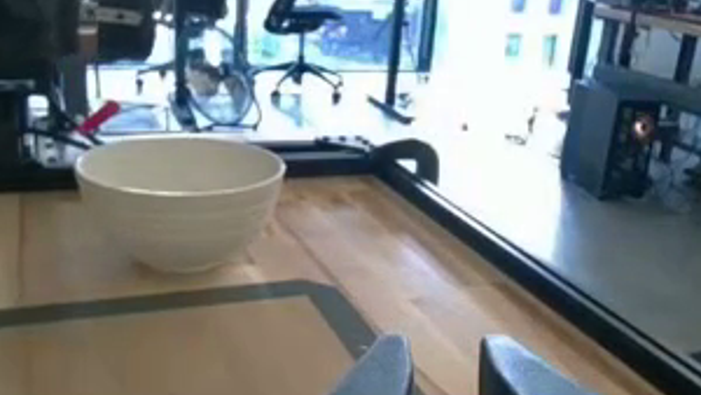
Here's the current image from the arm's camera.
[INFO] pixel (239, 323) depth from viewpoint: 49.2 centimetres
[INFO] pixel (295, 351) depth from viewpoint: 46.4 centimetres
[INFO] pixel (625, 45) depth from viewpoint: 371.9 centimetres
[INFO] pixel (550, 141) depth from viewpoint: 431.5 centimetres
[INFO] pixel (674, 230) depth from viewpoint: 315.0 centimetres
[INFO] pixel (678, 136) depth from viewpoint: 352.3 centimetres
